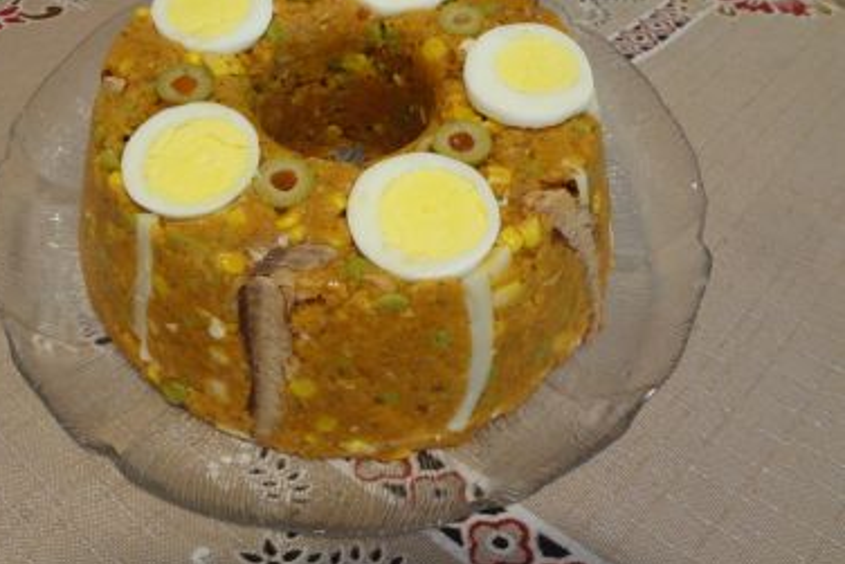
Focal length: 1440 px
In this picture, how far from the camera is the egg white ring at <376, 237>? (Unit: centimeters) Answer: About 46.7 centimeters
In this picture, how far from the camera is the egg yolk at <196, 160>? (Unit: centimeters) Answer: About 48.9 centimeters
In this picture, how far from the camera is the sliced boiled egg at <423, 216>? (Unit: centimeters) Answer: About 46.9 centimeters
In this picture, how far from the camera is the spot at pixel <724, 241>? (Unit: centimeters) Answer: About 57.0 centimeters
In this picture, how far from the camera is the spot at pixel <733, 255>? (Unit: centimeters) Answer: About 56.4 centimeters
